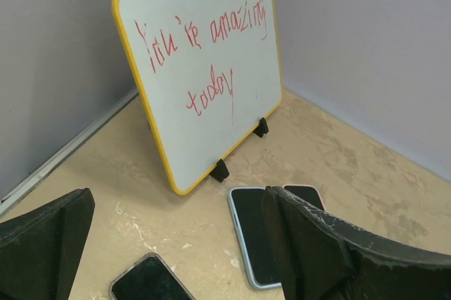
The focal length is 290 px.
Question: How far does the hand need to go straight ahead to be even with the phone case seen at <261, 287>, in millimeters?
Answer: 39

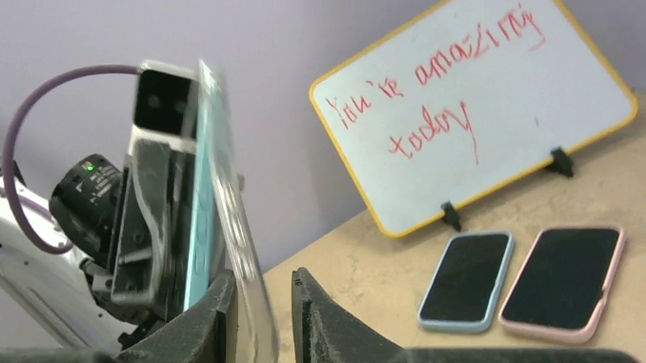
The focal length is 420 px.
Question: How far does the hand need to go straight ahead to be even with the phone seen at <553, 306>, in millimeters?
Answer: 101

